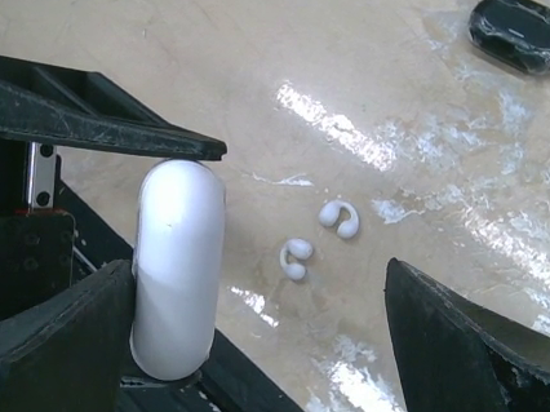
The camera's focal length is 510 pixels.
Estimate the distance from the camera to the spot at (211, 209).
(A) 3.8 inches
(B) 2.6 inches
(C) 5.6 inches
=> (C)
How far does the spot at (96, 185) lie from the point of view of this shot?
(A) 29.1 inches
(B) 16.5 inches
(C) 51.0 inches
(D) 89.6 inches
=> (B)
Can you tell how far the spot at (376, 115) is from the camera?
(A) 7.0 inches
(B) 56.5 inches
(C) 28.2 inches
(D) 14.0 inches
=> (D)
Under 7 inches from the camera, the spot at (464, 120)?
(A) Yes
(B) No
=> (B)
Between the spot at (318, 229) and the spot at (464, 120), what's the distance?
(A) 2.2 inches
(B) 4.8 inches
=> (B)
